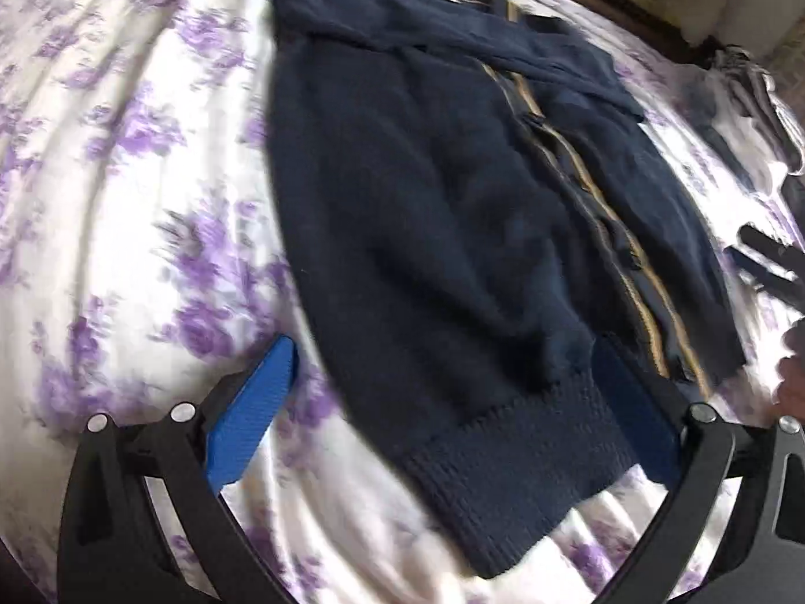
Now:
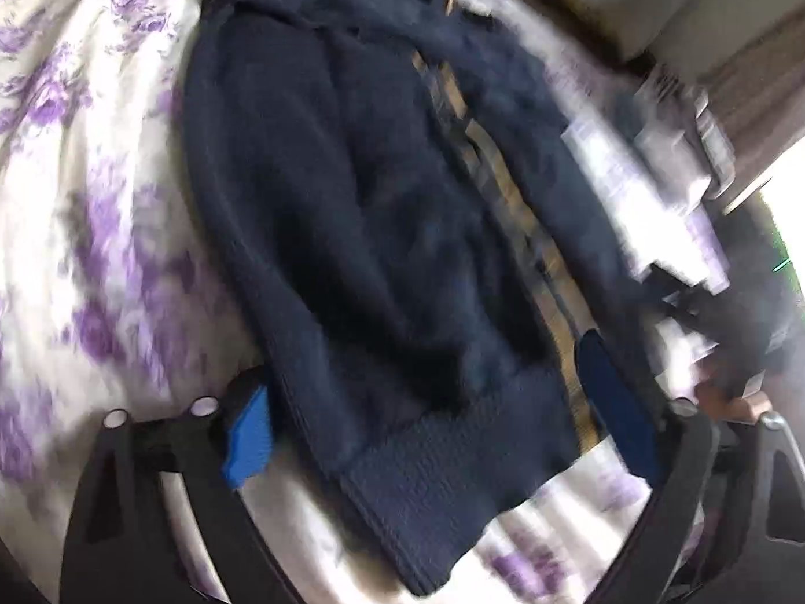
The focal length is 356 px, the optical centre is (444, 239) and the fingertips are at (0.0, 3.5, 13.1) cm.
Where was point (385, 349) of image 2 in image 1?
[474, 338]
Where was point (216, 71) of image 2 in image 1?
[298, 97]
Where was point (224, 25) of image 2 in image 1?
[300, 55]
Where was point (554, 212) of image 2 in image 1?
[636, 201]
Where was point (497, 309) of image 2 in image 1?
[584, 296]
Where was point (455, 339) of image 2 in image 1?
[542, 326]
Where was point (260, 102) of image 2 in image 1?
[344, 121]
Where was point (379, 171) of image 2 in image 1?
[464, 175]
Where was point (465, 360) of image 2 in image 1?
[552, 346]
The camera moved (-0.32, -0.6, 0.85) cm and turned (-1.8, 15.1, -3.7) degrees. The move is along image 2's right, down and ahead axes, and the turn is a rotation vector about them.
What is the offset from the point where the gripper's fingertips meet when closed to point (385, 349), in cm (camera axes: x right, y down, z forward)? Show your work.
Same point in image 1: (474, 338)
Lens distortion: small
With the camera's turn undone = (474, 338) rotated by (1.8, -15.1, 3.7) degrees = (373, 326)
Disparity in y = 326 - 349 = -23 px
Pixels from centre = 326 - 239 = 87 px
Depth = (focal length * move down - pixels from centre * move ahead) / disparity = (356 * (-0.6) - 87 * 0.85) / (-23) = (-213.6 - 73.95) / (-23) = -287.55 / (-23) = 12.5 cm
Right of the camera: about -2.2 cm
Down from the camera: about 4.0 cm
From the fingertips = (right, down, depth) - fingertips = (-2.2, 4.0, 12.5) - (0.0, 3.5, 13.1) = (-2.2, 0.5, -0.6) cm
Is that point where the fingertips would close? maybe
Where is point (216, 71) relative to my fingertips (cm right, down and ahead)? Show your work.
Same point in image 1: (298, 97)
Lens distortion: too large to triangulate
Depth by eye: about 12.4 cm
Right of the camera: about -10.4 cm
Down from the camera: about -7.7 cm
From the fingertips = (right, down, depth) - fingertips = (-10.4, -7.7, 12.4) - (0.0, 3.5, 13.1) = (-10.4, -11.2, -0.7) cm
Is that point where the fingertips would close? no
